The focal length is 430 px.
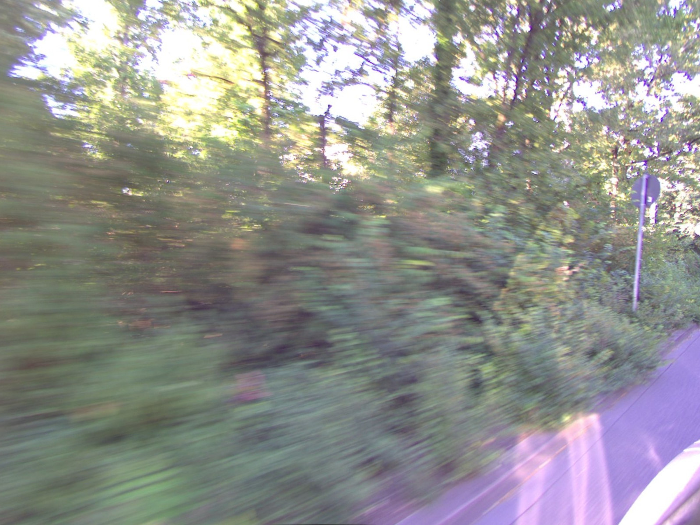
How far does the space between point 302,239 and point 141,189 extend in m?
1.44

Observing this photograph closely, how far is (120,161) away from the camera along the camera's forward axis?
3110 mm

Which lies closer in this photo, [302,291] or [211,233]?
[302,291]

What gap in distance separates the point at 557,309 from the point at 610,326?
1846 mm

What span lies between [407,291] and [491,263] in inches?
69.9

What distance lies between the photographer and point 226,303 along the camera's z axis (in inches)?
165

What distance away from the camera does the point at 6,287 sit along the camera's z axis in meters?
2.15

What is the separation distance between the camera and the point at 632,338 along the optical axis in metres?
6.31

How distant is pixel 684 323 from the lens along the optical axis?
31.8 feet

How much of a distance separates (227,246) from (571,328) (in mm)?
4358

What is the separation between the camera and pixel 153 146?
3.62 metres

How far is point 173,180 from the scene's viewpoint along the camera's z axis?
11.9 ft

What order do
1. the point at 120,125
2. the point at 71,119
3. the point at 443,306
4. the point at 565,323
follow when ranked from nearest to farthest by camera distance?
the point at 120,125
the point at 71,119
the point at 443,306
the point at 565,323

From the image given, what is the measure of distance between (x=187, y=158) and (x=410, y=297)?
230 centimetres

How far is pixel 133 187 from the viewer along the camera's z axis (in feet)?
11.5

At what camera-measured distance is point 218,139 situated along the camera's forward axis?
3.55 metres

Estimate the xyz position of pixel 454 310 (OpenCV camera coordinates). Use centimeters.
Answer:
(103, 46, 441)

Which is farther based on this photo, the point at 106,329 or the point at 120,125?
the point at 106,329

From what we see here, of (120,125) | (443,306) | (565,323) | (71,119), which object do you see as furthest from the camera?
(565,323)

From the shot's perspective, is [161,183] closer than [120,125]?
No

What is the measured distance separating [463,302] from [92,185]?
12.4 ft

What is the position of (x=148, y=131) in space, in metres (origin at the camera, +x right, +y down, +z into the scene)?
(-1.61, -1.01, 3.37)

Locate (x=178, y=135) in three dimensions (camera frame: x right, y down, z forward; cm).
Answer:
(-147, -104, 360)
